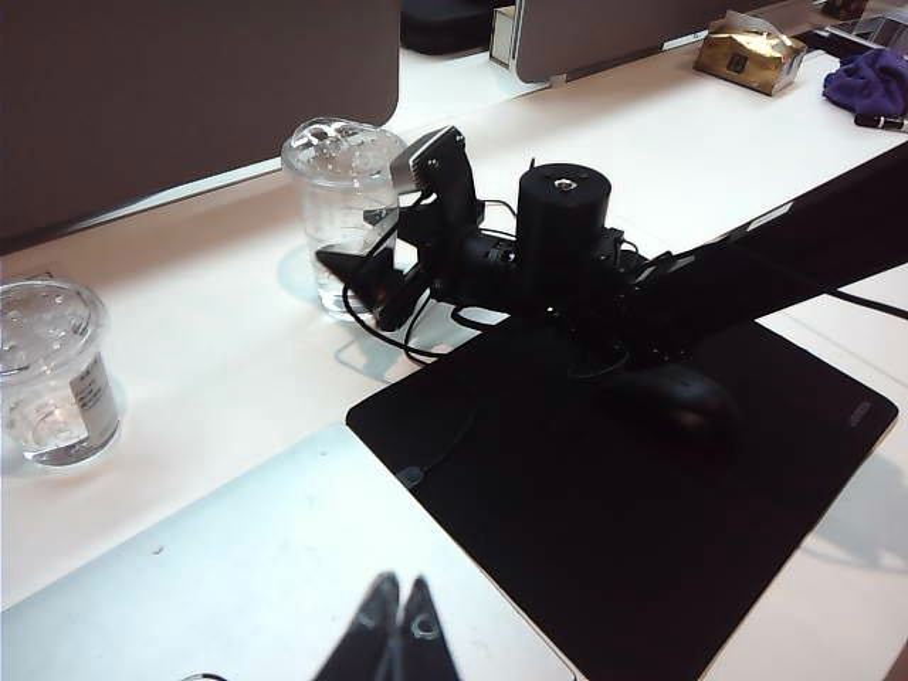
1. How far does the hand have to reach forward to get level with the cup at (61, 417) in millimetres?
~262 mm
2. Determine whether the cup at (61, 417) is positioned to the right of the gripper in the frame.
Nope
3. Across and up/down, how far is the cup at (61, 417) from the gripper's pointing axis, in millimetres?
244 mm left, 156 mm down
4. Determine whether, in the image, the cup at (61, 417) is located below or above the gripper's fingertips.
Above
